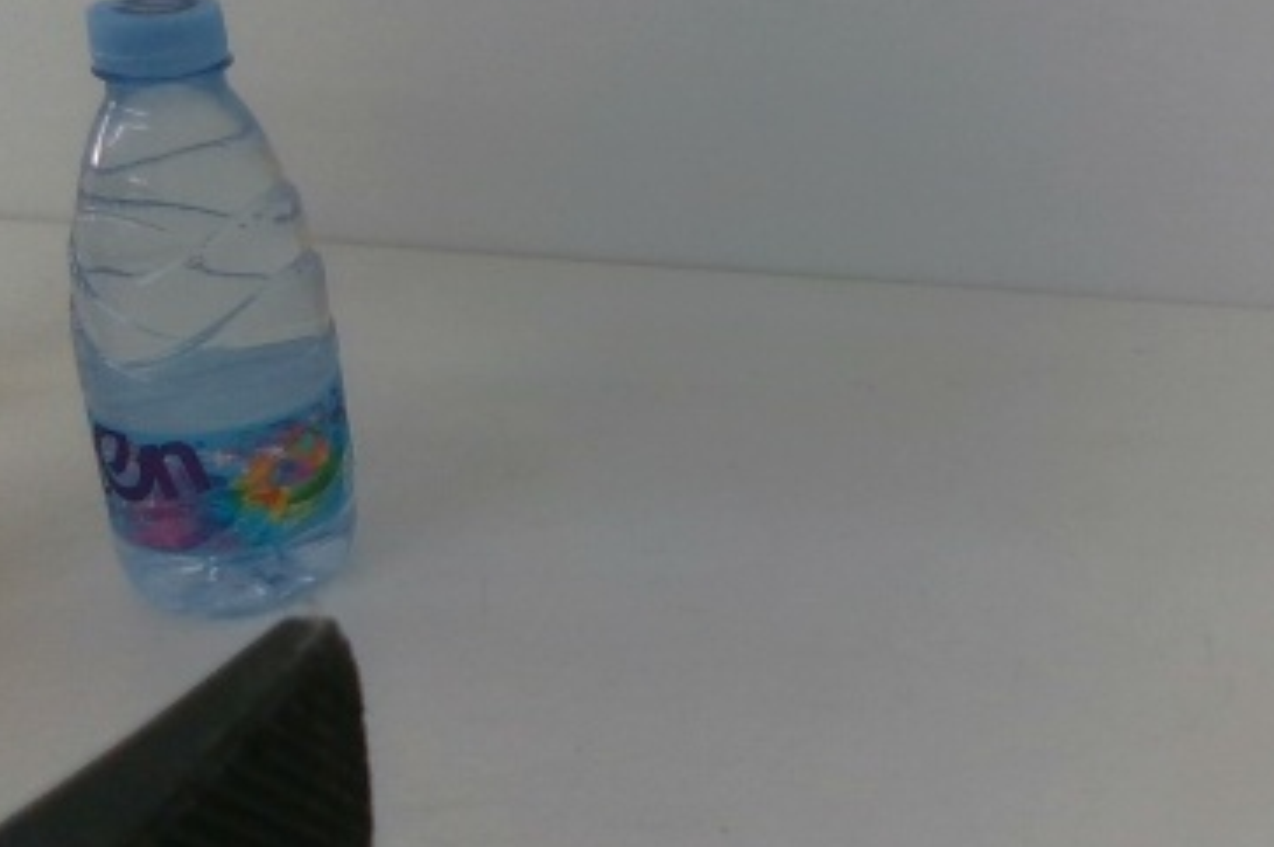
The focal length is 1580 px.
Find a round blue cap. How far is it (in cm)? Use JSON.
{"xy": [155, 29], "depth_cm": 38.2}
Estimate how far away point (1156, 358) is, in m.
0.602
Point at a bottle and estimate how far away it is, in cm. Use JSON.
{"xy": [194, 267], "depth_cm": 39.7}
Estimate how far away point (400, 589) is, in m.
0.455
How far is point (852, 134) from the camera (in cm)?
63.3
